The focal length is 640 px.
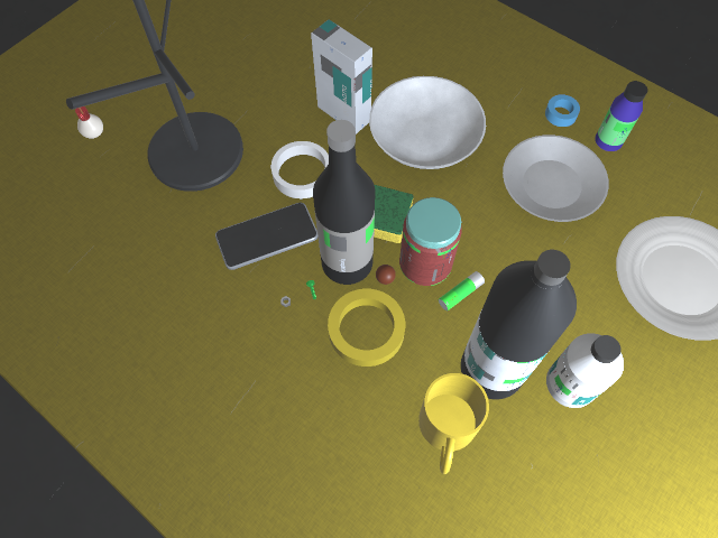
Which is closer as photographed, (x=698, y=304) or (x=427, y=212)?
(x=427, y=212)

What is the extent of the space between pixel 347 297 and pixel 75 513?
887 millimetres

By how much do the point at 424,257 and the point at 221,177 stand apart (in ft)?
1.184

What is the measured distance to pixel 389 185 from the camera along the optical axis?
1004mm

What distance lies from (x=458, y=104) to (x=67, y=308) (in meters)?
0.678

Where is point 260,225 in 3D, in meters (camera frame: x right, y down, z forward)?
(-0.148, -0.065, 0.963)

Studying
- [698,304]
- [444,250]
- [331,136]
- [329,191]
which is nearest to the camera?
[331,136]

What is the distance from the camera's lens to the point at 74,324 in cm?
90.2

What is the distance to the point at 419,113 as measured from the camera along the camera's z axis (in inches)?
41.84

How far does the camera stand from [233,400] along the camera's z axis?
852 mm

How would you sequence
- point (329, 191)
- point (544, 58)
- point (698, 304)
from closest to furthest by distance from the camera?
1. point (329, 191)
2. point (698, 304)
3. point (544, 58)

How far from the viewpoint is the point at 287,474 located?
2.655 ft

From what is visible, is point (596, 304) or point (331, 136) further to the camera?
point (596, 304)

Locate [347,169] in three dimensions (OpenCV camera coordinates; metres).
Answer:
(-0.013, -0.111, 0.714)

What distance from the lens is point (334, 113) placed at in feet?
3.445

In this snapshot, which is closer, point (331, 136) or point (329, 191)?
point (331, 136)

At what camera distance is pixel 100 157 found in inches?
40.60

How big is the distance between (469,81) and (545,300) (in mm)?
600

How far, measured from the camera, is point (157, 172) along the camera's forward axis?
100.1 centimetres

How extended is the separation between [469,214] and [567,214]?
0.475 ft

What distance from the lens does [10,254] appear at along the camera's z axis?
952mm

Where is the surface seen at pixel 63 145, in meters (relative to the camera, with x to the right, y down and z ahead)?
(-0.481, -0.202, 1.043)

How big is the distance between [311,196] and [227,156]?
151mm
